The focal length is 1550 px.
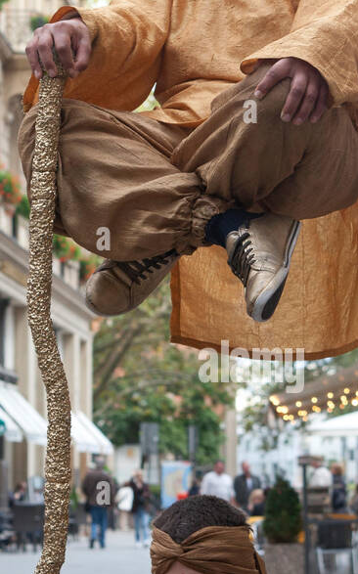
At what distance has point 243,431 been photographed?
237 feet

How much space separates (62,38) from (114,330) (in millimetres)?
51607

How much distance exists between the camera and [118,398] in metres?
57.2

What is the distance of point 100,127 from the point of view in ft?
11.9

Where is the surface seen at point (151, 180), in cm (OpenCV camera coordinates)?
(-6, -24, 354)

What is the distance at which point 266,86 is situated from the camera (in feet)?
11.1

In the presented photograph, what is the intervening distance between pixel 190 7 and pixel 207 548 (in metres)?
1.36

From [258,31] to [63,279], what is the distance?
43.7 meters

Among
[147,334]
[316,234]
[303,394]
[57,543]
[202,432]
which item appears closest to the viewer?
[57,543]

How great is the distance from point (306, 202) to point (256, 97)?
304 mm

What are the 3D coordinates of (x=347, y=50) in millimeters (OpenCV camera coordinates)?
(373, -520, 3460)

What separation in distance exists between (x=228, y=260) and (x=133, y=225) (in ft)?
0.78

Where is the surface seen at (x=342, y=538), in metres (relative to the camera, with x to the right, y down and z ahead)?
(2.09, 3.20, 19.59)

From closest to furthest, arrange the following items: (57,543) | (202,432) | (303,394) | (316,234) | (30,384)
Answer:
(57,543) → (316,234) → (303,394) → (30,384) → (202,432)

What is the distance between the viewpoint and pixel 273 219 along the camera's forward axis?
11.7 ft

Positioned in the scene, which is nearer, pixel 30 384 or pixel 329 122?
pixel 329 122

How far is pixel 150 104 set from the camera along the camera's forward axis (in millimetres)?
11479

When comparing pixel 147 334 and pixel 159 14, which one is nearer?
pixel 159 14

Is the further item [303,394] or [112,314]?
[303,394]

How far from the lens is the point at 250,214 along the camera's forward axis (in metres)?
3.57

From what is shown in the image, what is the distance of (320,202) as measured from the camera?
3.59m

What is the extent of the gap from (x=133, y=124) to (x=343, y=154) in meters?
0.50

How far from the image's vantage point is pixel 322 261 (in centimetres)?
412
